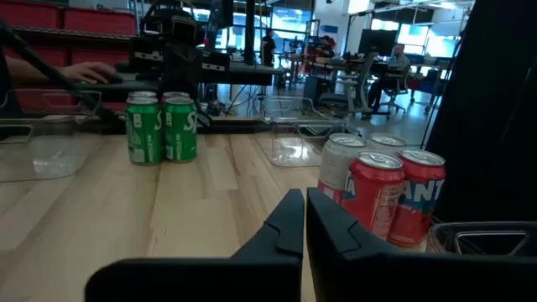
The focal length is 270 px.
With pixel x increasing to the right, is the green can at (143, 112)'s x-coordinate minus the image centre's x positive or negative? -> Negative
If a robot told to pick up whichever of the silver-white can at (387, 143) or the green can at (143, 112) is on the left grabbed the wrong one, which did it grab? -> The silver-white can
